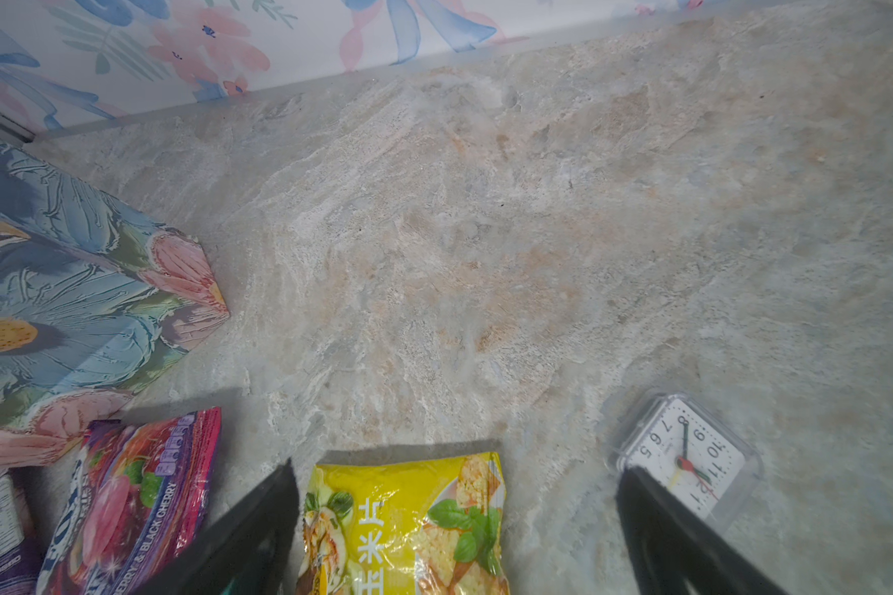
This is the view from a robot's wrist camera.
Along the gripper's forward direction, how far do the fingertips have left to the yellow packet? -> 6.9 cm
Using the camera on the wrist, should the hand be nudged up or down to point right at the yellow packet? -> Down
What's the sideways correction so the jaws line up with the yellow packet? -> 3.4 cm to the left
